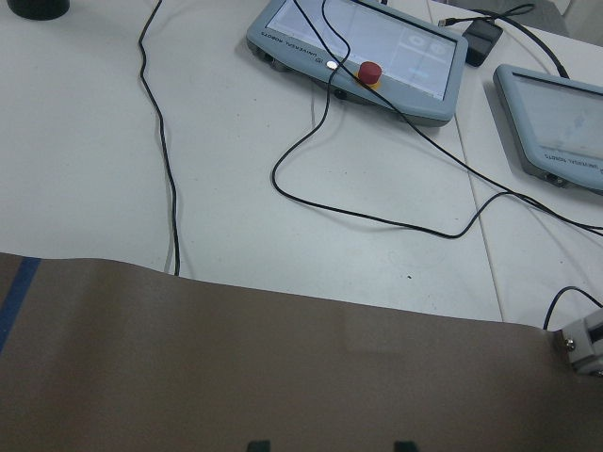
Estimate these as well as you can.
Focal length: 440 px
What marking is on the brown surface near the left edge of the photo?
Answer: A blue stripe
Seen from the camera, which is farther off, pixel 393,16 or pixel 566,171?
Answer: Pixel 393,16
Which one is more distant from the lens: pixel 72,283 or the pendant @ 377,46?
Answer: The pendant @ 377,46
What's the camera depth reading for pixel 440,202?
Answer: 52.3 cm
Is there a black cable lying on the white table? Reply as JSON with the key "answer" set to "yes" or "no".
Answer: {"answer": "yes"}
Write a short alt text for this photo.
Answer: Two blue-grey control tablets and several black cables lie on a white table beside a brown sheet.
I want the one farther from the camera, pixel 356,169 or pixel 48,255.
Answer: Pixel 356,169
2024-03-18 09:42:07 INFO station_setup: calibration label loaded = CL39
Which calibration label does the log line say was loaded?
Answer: The log line says the calibration label loaded was CL39.
